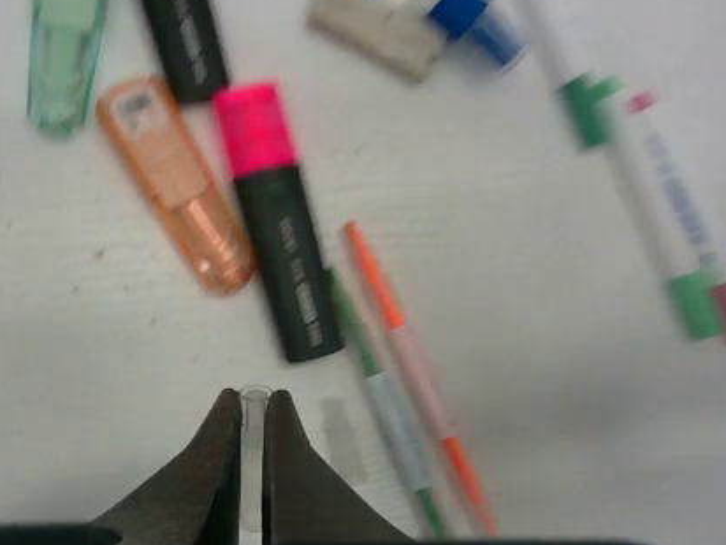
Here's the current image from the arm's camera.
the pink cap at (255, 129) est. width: 2.6 centimetres
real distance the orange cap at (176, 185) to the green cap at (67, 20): 7.7 centimetres
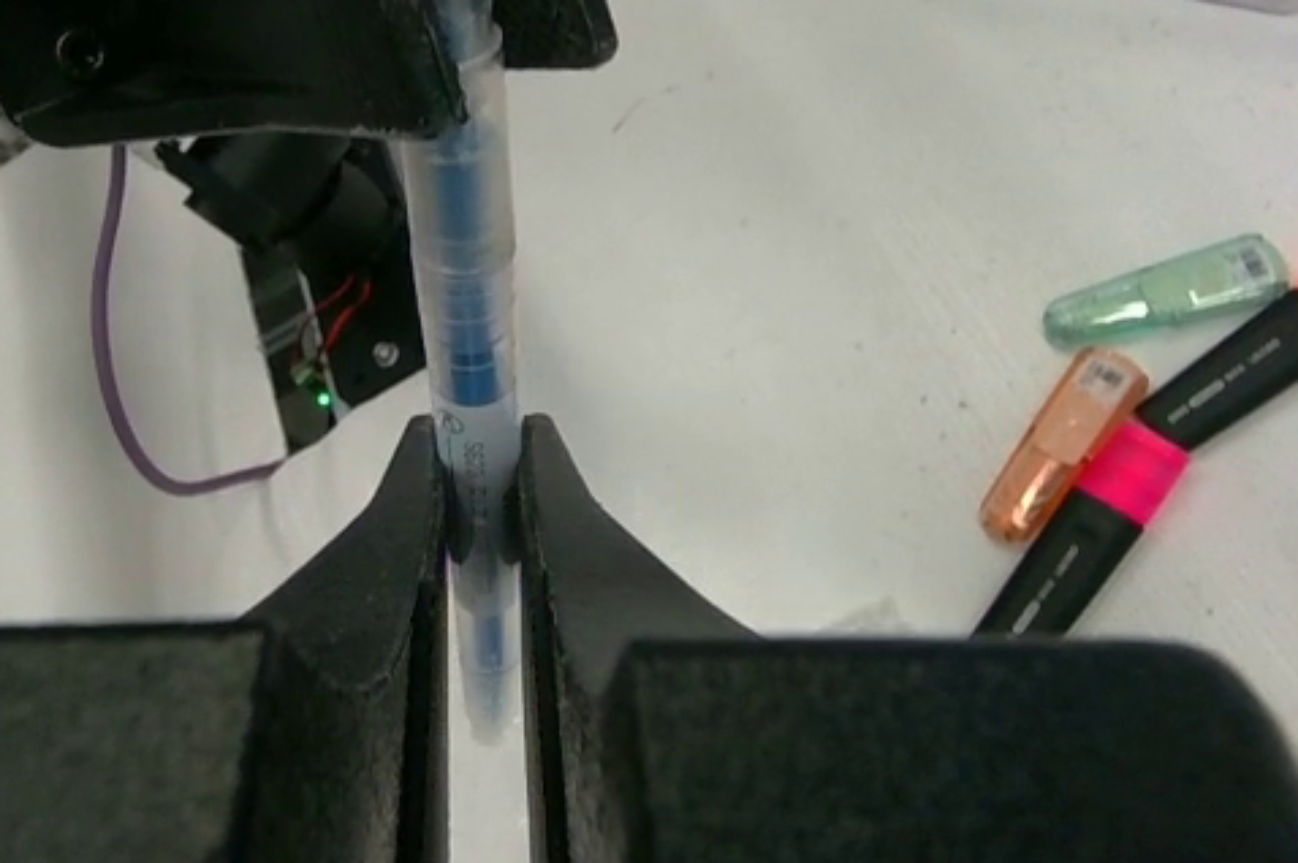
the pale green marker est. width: 2.6 centimetres
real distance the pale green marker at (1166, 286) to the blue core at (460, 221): 41.0 centimetres
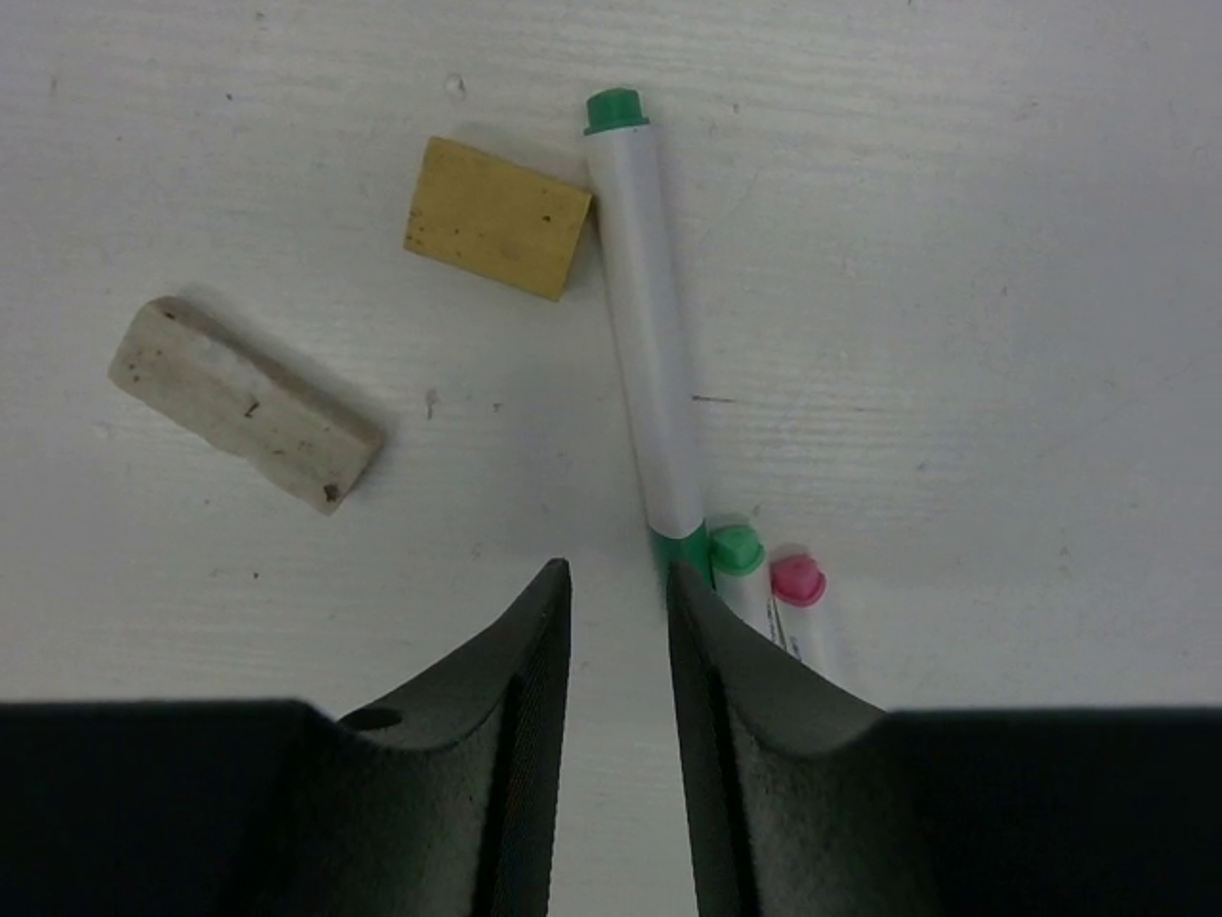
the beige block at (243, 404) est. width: 2.3 centimetres
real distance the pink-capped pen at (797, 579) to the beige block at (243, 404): 12.8 centimetres
